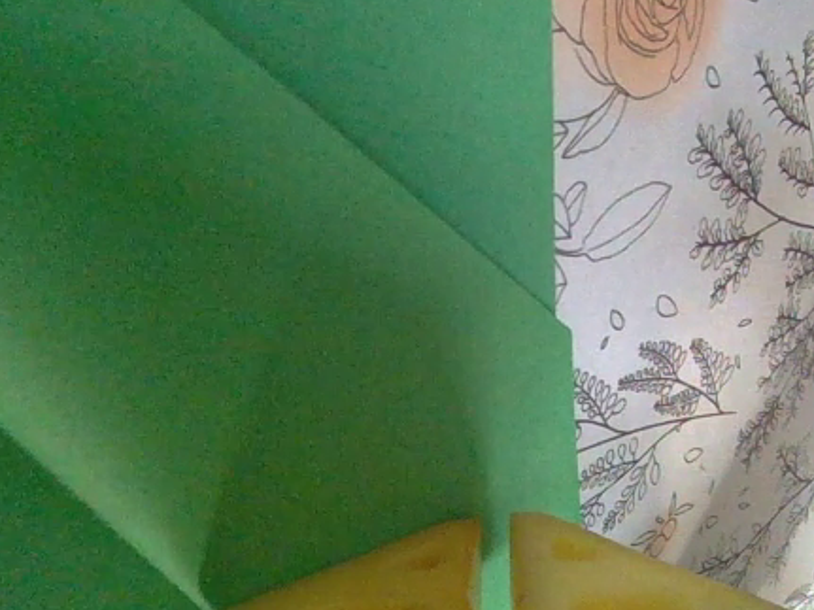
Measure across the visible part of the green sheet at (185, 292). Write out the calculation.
Physical span ≈ 3.6 cm
Edge pixels: (42, 463), (327, 125)
Span in the image = sqrt((327 - 42)^2 + (463 - 125)^2) = 442 px
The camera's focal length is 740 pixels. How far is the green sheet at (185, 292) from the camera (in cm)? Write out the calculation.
Depth = focal length * physical span / span in the image = 740 * 3.6 / 442 = 6.0 cm
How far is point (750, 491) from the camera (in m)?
0.166
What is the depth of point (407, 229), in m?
0.075
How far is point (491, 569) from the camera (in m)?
0.090
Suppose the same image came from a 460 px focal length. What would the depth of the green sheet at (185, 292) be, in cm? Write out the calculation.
Depth = focal length * physical span / span in the image = 460 * 3.6 / 442 = 3.7 cm
